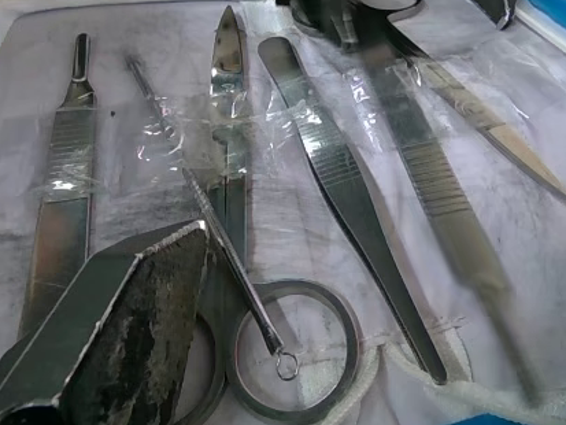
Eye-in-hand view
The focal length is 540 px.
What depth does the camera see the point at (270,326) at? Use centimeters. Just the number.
9.8
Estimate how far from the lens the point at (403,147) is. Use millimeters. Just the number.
122
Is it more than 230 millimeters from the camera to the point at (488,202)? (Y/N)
N.
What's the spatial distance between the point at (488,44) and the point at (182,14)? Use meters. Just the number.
0.093
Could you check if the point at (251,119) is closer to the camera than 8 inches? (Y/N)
Y.
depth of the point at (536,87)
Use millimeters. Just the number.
131
